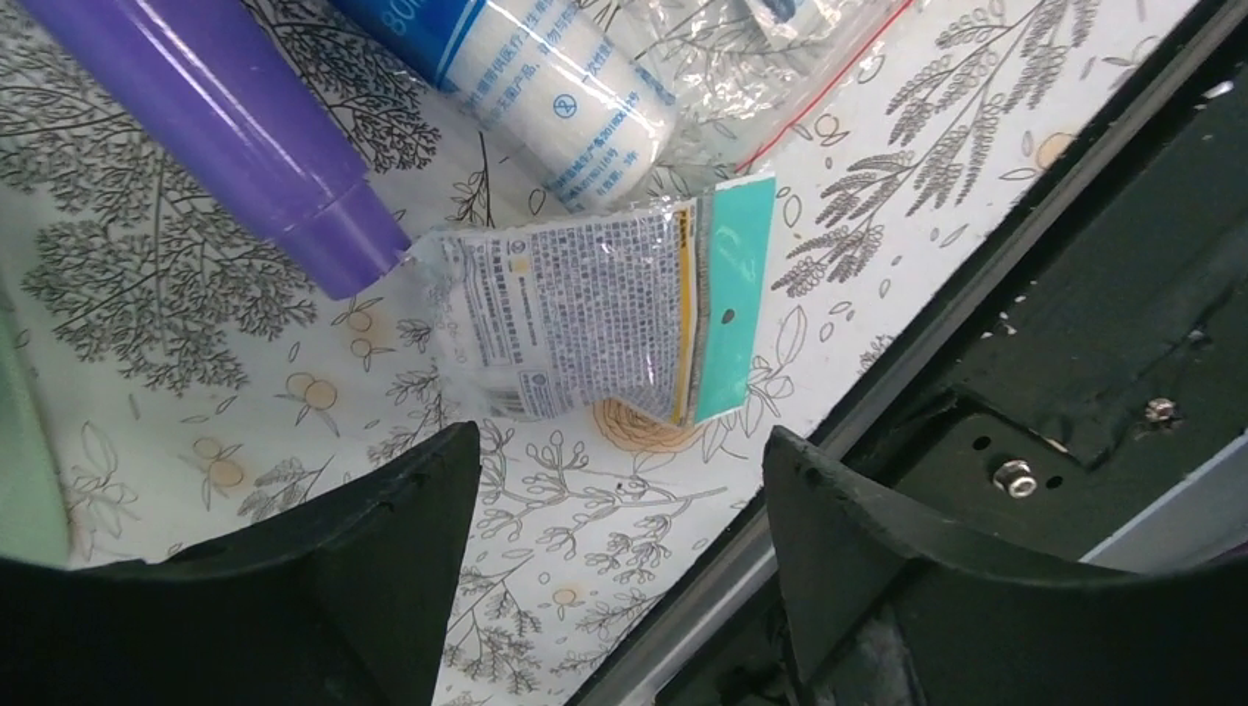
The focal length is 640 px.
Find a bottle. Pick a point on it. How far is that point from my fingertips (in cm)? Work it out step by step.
Where the fingertips would meet: at (617, 439), depth ≈ 14.9 cm
Bottle: at (180, 55), depth ≈ 12.0 cm
Ahead = object depth − fingertip depth = 12.0 − 14.9 = -2.9 cm
Right of the fingertips ≈ -8.4 cm
Down from the fingertips ≈ -7.7 cm
Straight-line distance = √(ahead² + right² + down²) = √((-2.9)² + (-8.4)² + (-7.7)²) = 11.8 cm
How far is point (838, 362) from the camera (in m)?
0.204
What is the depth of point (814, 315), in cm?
19.5
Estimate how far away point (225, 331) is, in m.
0.181
